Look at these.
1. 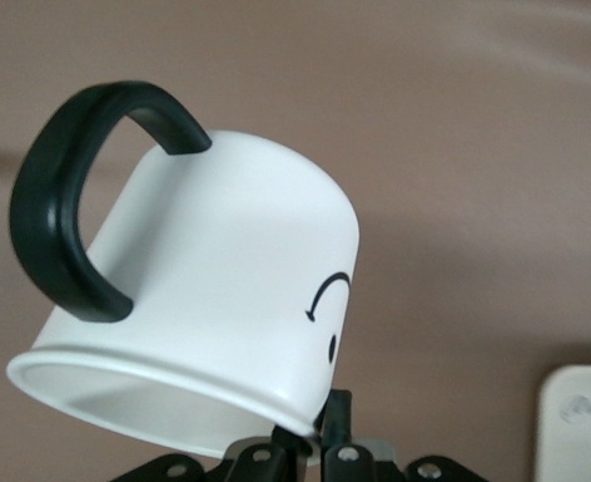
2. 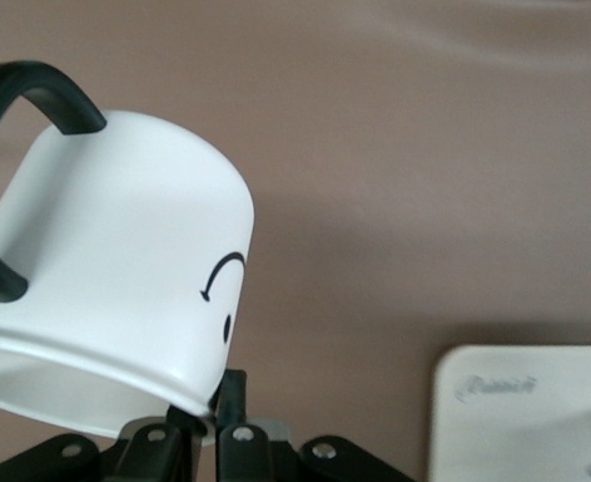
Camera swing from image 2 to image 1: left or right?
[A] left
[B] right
A
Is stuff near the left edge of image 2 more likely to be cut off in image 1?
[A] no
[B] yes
A
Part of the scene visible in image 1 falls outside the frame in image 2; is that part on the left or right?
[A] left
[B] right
A
